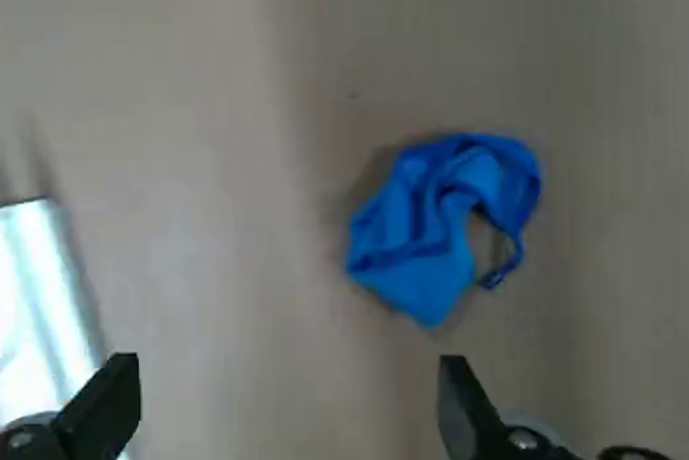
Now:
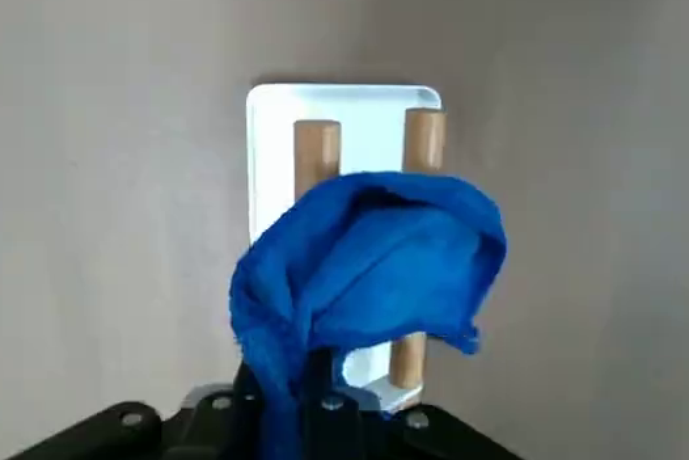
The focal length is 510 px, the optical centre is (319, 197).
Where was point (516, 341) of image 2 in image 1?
[187, 374]
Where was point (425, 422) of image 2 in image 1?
on the gripper
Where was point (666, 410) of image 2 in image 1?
[334, 407]
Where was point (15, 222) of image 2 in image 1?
out of view
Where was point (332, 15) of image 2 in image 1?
out of view
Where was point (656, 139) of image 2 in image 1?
[226, 198]
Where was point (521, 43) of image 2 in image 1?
[99, 154]
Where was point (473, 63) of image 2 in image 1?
[70, 175]
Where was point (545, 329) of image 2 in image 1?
[206, 360]
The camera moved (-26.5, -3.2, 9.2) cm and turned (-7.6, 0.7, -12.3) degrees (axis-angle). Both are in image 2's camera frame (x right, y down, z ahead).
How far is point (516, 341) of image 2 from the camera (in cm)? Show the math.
In image 1: (187, 374)
Lens distortion: small
Corrected for the turn = (187, 374) rotated by (7.6, -0.7, 12.3) degrees = (158, 271)
Parallax in x = 158 - 516 = -358 px
Pixels from centre = 158 - 319 = -161 px
Depth = (focal length * move right - pixels from centre * move ahead) / parallax = (510 * (-26.5) - (-161) * 9.2) / (-358) = (-13515 - (-1481.2)) / (-358) = -12033.8 / (-358) = 33.6 cm
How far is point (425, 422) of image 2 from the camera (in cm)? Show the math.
In image 1: it moves with the camera, so can't triangulate
Depth ~ 10.1 cm
